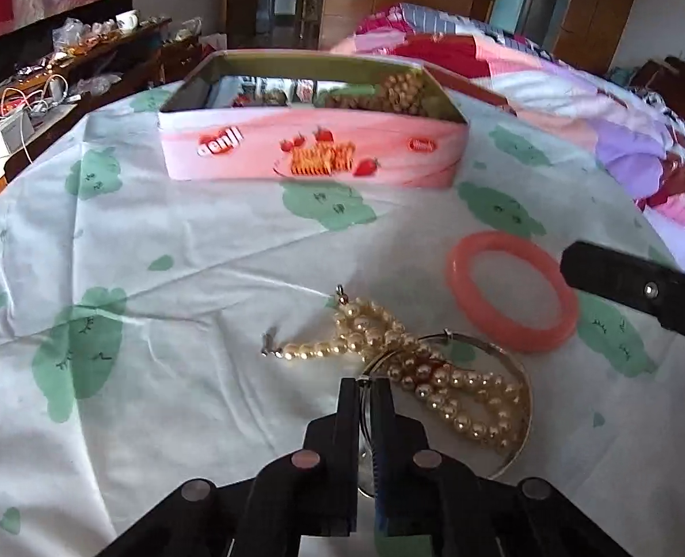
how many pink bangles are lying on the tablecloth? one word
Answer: One
What distance is point <415, 50> from the camera at in centimeters? Reply in plain English.
Answer: Close to 71.2 cm.
Give me the depth of the pink tin located at <313, 154>. Report lengths in centimeters. Reply in plain English.
Answer: 20.5 cm or so.
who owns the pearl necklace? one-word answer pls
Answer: Unknown
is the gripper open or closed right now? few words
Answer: Closed, or nearly so
